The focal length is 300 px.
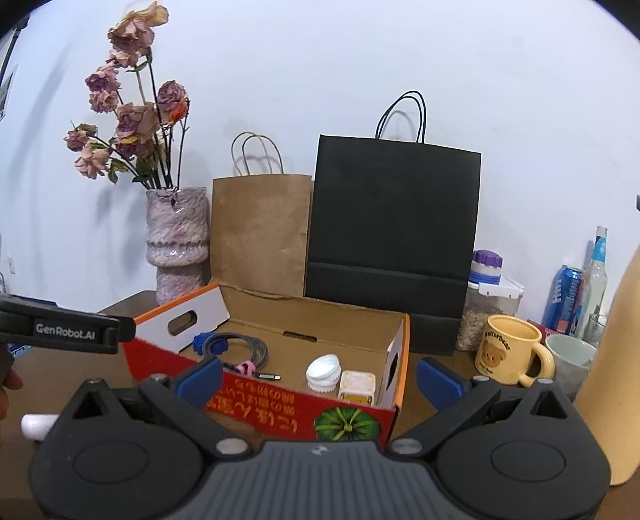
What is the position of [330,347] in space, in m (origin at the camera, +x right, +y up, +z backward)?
(0.015, -0.093, -0.469)

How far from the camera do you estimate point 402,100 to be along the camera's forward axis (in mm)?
466

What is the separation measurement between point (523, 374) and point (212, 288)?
20.81 inches

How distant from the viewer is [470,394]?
76 millimetres

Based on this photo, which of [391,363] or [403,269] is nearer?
[391,363]

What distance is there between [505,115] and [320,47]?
0.40m

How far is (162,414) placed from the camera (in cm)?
6.6

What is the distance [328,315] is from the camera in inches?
18.47

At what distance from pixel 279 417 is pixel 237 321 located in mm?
292

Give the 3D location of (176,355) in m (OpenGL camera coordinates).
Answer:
(-0.149, -0.068, -0.275)

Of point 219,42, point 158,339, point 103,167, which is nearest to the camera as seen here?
point 158,339

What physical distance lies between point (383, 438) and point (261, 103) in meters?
0.61

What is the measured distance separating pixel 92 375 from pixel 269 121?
1.801 ft

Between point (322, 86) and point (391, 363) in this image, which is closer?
point (391, 363)

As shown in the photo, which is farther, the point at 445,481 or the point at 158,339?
the point at 158,339

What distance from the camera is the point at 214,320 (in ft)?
1.60

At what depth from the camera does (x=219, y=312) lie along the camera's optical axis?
1.658 feet

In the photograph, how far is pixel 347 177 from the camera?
42.8 centimetres

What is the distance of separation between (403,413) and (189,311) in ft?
1.16

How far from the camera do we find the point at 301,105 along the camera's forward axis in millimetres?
503

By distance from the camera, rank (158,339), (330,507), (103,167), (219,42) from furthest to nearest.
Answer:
(219,42), (103,167), (158,339), (330,507)

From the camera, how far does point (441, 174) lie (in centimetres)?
39.5
